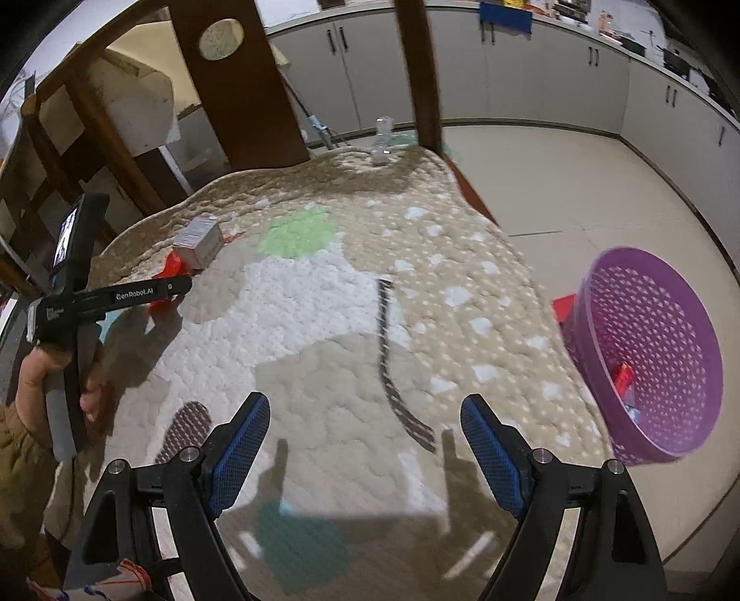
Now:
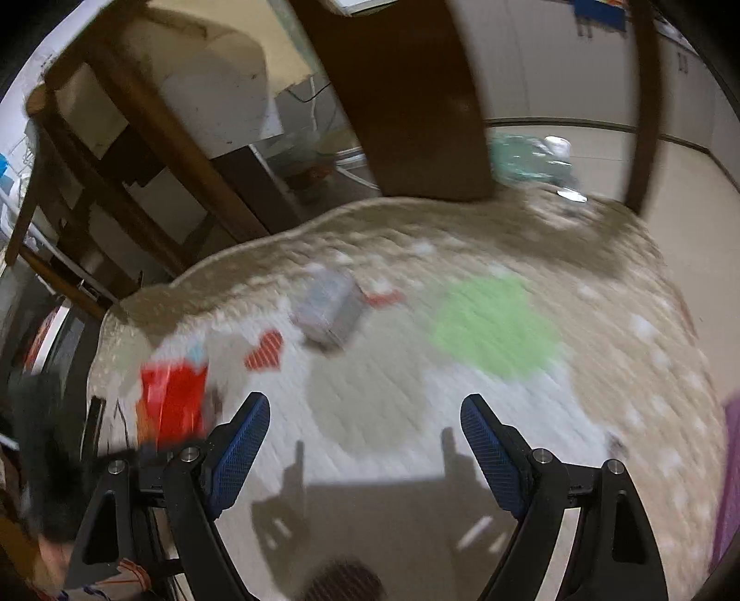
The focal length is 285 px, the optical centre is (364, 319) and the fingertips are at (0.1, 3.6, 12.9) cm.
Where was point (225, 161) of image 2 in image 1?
[144, 159]
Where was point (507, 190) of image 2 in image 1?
[323, 155]
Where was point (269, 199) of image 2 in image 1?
[173, 190]
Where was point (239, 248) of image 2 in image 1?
[147, 219]
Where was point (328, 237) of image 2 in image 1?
[203, 204]
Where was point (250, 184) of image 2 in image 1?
[159, 177]
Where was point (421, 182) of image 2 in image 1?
[257, 158]
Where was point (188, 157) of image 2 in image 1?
[120, 156]
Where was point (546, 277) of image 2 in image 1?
[343, 202]
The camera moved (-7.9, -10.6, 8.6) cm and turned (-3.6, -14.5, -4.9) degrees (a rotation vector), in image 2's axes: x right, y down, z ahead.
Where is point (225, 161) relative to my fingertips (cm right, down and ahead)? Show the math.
In image 1: (144, 159)
Lens distortion: too large to triangulate
Depth: about 20.7 cm
Right of the camera: about -12.6 cm
Down from the camera: about -14.3 cm
Offset = (right, down, depth) - fingertips = (-12.6, -14.3, 20.7) - (0.1, 3.6, 12.9) = (-12.7, -17.9, 7.8) cm
Between the fingers? no
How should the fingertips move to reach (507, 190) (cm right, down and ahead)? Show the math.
In image 1: (323, 155)
Lens distortion: too large to triangulate
Depth: about 19.1 cm
Right of the camera: about 11.4 cm
Down from the camera: about -10.4 cm
Offset = (right, down, depth) - fingertips = (11.4, -10.4, 19.1) - (0.1, 3.6, 12.9) = (11.3, -14.0, 6.2) cm
Between the fingers? no
